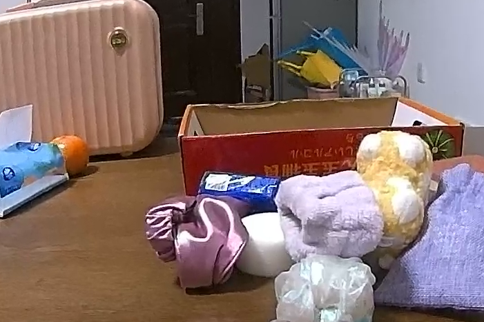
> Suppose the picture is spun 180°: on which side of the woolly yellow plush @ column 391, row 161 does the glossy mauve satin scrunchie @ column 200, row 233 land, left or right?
right
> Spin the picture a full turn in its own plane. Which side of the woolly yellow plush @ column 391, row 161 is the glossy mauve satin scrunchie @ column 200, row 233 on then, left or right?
left
